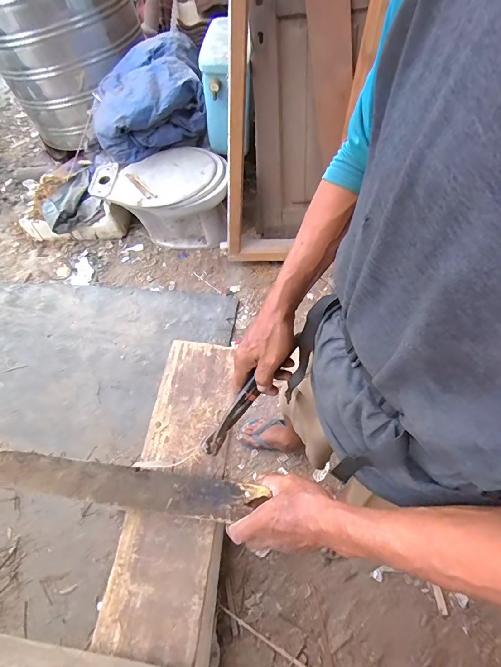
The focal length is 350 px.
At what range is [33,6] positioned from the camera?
1.516 meters

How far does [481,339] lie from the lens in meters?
0.206

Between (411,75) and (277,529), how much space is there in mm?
469

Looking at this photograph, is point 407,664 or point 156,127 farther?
point 156,127

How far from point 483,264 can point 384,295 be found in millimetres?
104

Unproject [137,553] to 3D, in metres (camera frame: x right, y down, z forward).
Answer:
(-0.152, 0.294, 0.502)

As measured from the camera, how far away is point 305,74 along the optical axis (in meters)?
1.227

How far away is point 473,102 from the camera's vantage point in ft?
0.542

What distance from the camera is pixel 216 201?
145.8cm

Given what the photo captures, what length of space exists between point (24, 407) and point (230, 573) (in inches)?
37.57

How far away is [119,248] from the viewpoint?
1.796m

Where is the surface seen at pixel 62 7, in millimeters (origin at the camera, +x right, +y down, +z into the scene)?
(-981, -1709, 1688)

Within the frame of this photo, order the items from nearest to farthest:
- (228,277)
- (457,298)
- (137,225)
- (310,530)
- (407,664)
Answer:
(457,298)
(310,530)
(407,664)
(228,277)
(137,225)

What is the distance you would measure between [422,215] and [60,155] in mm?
2600

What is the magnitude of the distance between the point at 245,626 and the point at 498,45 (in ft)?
4.277

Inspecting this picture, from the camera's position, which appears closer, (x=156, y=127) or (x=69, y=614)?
(x=69, y=614)

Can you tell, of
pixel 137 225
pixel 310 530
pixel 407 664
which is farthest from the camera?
pixel 137 225

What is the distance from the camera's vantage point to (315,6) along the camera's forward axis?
1098 millimetres

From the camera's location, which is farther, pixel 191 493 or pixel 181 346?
pixel 181 346

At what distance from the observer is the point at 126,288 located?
165.4 cm

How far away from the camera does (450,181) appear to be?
0.186 meters

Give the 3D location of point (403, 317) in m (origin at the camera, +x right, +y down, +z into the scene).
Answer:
(0.119, -0.014, 0.274)

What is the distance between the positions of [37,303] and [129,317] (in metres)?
0.468
